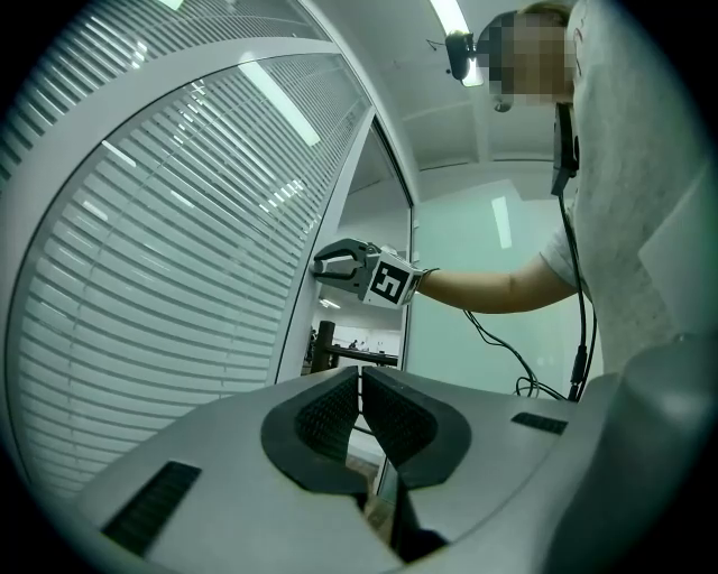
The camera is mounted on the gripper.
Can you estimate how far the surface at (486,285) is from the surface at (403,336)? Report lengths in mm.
847 millimeters

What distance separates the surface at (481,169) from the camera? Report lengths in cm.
171.0 centimeters

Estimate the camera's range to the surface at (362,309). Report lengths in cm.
366.7 centimeters

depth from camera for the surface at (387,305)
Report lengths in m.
0.262 meters

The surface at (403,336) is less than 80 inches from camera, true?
Yes

